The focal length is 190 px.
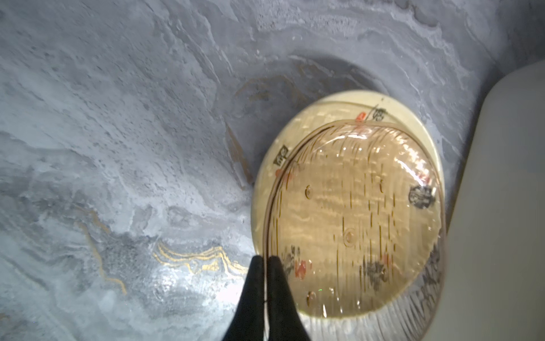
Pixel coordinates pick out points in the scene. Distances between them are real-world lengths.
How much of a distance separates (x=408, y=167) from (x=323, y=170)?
7.0 centimetres

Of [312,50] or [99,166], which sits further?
[312,50]

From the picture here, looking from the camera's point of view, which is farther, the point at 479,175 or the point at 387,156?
the point at 479,175

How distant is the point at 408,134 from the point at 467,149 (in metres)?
0.107

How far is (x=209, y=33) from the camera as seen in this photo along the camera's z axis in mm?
149

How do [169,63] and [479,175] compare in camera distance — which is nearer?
[169,63]

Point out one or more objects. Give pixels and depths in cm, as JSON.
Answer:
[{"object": "pale yellow plate", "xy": [413, 123], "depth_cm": 14.0}]

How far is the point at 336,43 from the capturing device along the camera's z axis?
0.546 feet

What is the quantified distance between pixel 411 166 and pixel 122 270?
9.20 inches

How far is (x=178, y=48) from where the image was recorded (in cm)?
14.6

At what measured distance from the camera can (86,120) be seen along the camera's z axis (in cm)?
13.7

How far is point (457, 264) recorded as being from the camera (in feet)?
0.548

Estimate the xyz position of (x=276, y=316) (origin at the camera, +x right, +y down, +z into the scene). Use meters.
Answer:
(0.003, 0.050, 0.065)

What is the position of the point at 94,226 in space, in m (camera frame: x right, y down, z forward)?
(-0.128, 0.046, 0.140)

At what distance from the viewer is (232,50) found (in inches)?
6.01

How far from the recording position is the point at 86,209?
0.456 ft

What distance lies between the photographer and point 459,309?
0.156 metres

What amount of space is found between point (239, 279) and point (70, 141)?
159mm
